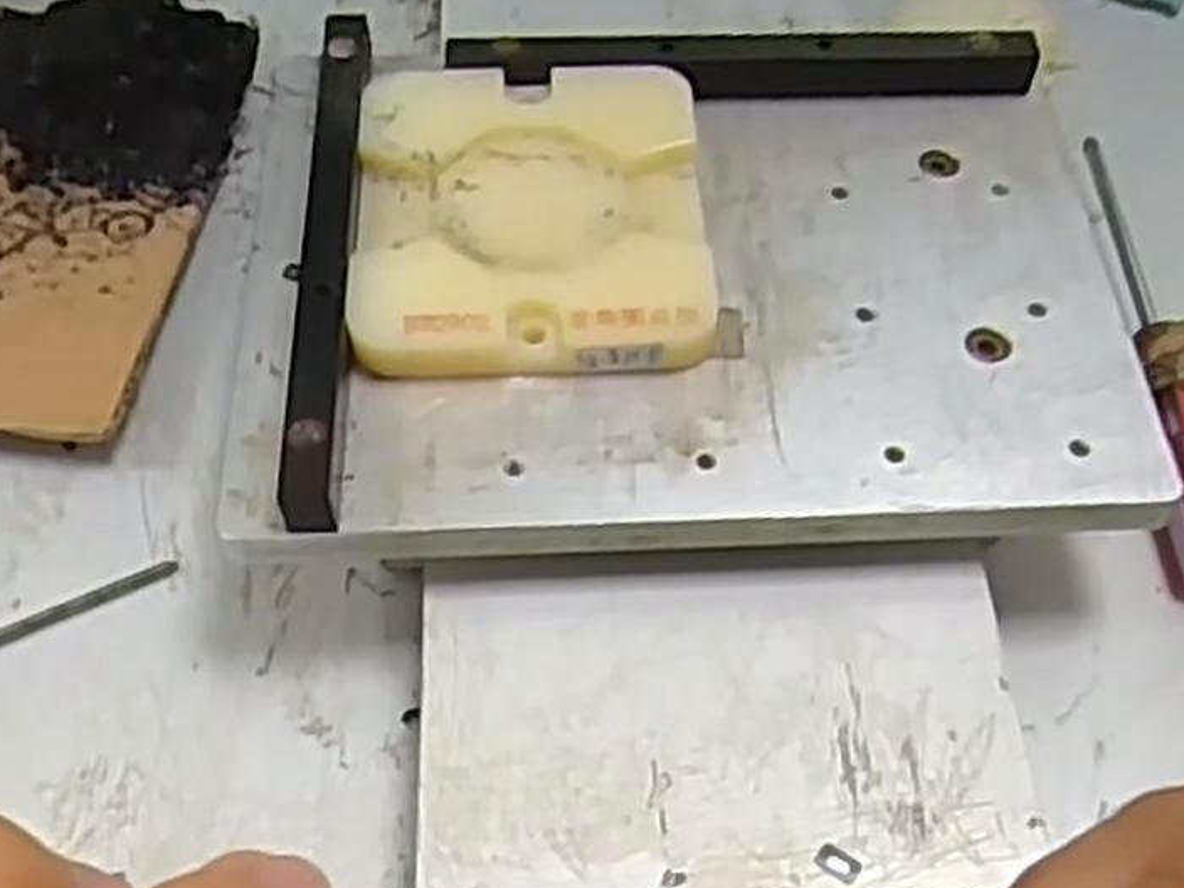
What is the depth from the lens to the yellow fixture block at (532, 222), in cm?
30.5
